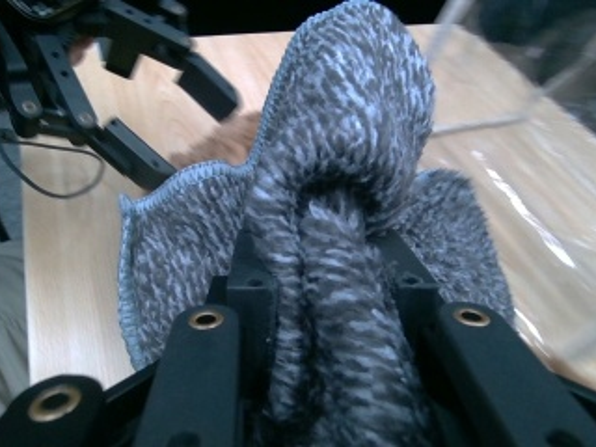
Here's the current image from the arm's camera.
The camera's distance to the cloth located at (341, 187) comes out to 9 centimetres.
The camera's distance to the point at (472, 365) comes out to 6 centimetres.
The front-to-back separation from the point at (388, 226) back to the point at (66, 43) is 9 centimetres.
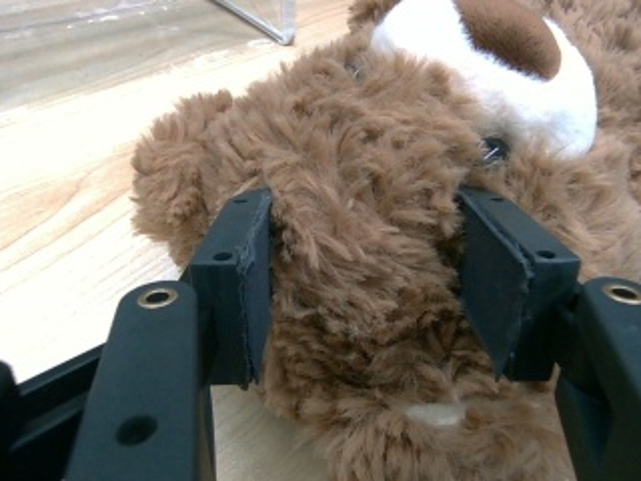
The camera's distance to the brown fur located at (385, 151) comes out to 10 centimetres.
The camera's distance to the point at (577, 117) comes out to 12 centimetres.
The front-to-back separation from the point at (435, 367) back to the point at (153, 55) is 20 centimetres.
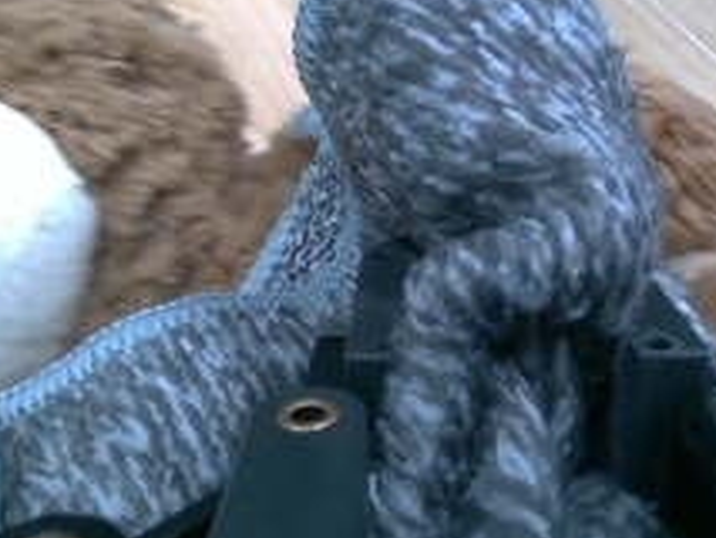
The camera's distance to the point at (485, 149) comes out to 9 centimetres.
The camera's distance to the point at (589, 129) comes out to 9 centimetres.
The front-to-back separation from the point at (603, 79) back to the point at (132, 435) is 3 centimetres.
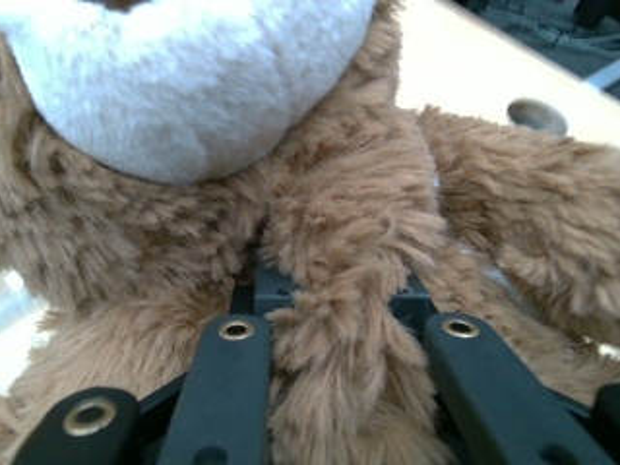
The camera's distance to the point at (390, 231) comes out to 9 centimetres.
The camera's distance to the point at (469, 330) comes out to 7 centimetres.
